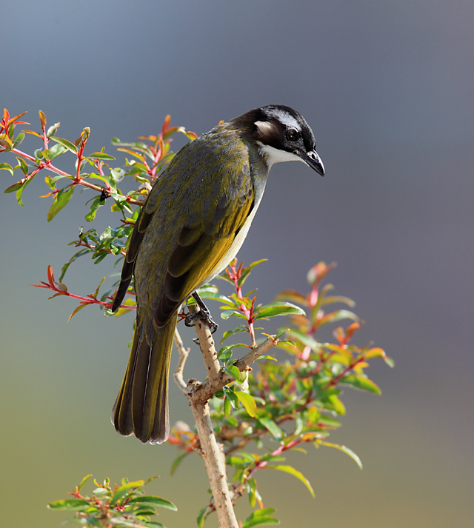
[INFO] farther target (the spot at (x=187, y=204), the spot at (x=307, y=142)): The spot at (x=307, y=142).
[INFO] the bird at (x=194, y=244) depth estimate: 37.0 centimeters.
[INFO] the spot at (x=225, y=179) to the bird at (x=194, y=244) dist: 4.0 centimeters.
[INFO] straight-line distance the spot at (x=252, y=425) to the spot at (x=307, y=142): 16.8 centimeters.
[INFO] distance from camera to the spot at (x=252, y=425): 41.2 centimeters.
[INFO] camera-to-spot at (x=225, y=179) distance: 38.5 centimeters.
